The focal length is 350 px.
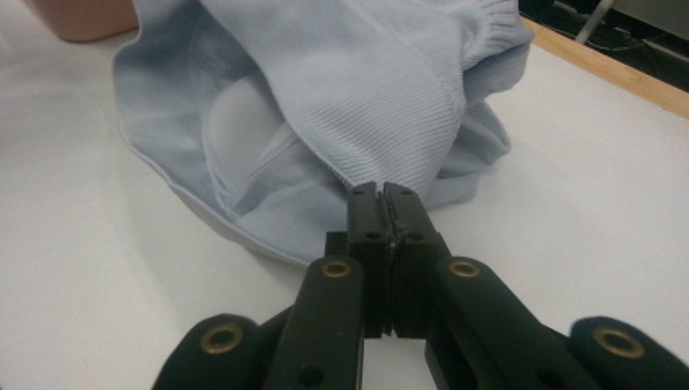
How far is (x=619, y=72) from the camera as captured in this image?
0.411 metres

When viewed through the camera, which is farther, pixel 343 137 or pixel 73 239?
pixel 73 239

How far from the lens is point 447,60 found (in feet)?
0.473

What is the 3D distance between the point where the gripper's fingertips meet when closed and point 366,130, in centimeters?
4.4

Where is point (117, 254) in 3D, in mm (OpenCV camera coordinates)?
(-130, 34, 201)

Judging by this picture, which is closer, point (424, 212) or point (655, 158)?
point (424, 212)

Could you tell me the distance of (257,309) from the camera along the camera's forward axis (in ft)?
0.627

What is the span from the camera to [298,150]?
0.156 meters

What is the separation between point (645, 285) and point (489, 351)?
0.246m

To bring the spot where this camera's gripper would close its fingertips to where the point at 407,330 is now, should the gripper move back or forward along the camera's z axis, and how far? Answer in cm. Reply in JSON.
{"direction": "back", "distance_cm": 3.2}

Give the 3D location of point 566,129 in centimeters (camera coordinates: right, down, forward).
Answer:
(19.5, -5.7, 30.8)

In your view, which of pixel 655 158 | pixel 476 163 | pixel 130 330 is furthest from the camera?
pixel 655 158

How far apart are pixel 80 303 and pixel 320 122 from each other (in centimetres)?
16.0

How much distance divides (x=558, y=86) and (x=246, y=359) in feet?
1.283

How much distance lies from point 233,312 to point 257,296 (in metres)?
0.015

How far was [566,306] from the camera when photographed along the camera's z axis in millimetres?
210

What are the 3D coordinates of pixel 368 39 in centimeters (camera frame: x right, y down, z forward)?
(1.1, -7.2, 16.5)

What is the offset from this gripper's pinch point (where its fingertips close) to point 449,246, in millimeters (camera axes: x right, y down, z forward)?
(59, 27, 114)

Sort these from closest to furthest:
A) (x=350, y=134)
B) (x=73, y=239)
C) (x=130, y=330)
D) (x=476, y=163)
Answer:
1. (x=350, y=134)
2. (x=130, y=330)
3. (x=73, y=239)
4. (x=476, y=163)

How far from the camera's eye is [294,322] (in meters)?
0.058

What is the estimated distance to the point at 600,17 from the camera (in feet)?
4.443

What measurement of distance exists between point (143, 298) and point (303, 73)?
145 mm

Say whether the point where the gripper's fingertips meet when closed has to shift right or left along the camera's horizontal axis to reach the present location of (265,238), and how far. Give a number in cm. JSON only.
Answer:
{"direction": "left", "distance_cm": 4.4}

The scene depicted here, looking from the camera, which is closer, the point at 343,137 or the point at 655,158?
the point at 343,137

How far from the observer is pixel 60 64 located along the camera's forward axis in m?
0.287

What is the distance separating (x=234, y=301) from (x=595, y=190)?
0.883 feet

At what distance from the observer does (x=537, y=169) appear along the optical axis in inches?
10.82
